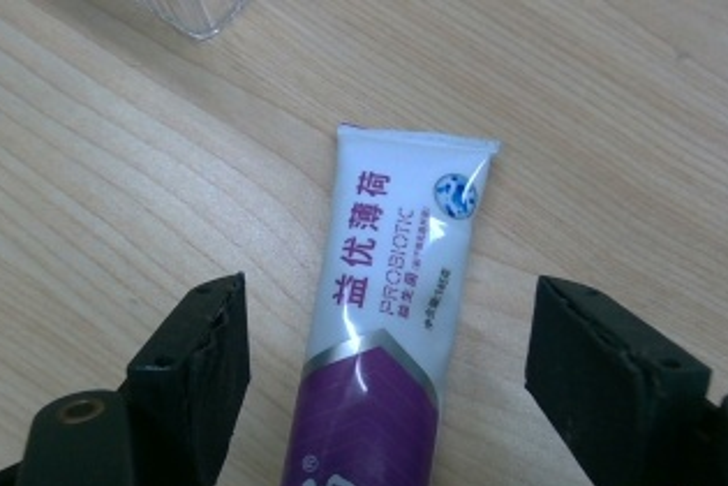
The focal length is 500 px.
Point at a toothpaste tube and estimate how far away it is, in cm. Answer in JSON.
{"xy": [410, 174], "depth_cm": 13.3}
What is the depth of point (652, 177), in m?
0.147
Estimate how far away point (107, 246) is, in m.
0.147
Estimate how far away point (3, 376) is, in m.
0.139
